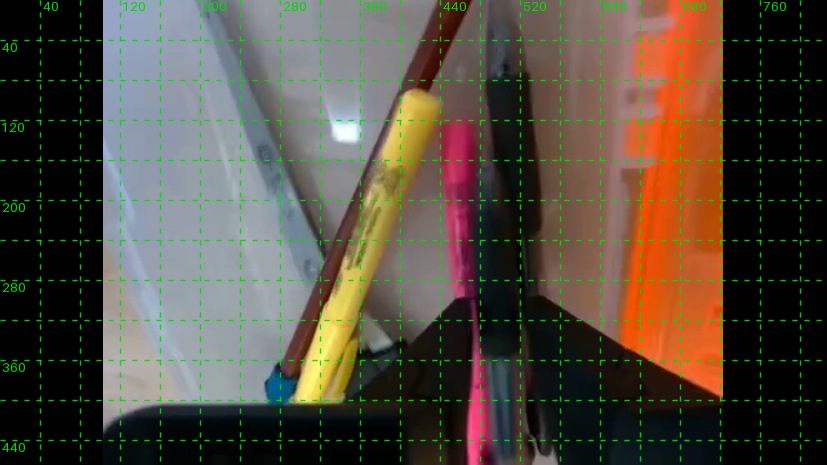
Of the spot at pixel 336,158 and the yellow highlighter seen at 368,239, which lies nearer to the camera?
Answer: The yellow highlighter seen at 368,239
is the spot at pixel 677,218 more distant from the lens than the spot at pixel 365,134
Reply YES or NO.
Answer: NO
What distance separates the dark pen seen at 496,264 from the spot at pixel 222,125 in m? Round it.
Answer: 0.10 m
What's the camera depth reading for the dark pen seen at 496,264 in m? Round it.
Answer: 0.10 m
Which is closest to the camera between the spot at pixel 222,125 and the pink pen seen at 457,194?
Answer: The pink pen seen at 457,194
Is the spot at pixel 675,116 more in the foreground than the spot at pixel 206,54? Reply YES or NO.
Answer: YES
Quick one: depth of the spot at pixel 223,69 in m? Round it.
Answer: 0.13 m
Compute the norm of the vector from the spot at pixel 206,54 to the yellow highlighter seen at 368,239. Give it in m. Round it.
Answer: 0.08 m
